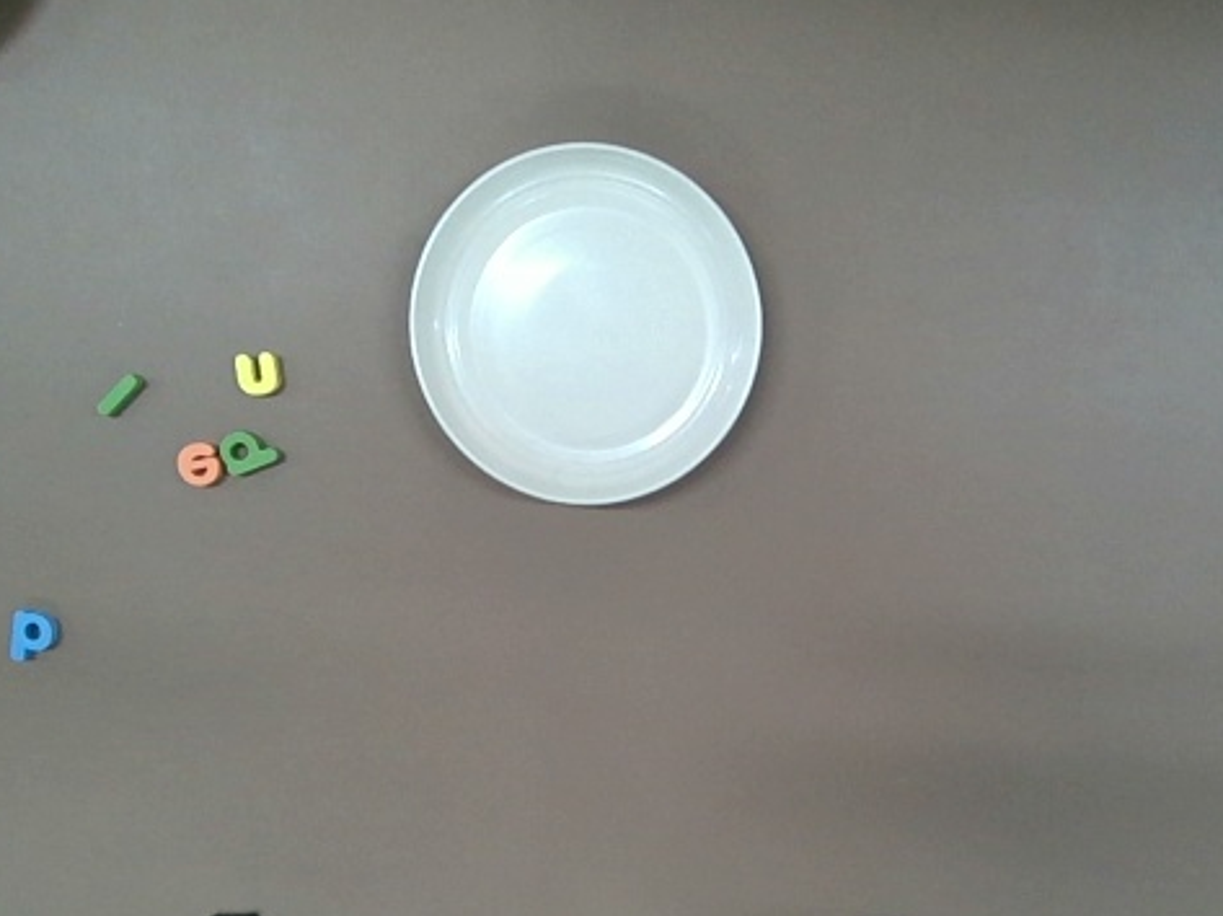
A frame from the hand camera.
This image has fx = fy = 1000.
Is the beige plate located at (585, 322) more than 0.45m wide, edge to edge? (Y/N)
N.
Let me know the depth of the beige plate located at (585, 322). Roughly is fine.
0.58m.
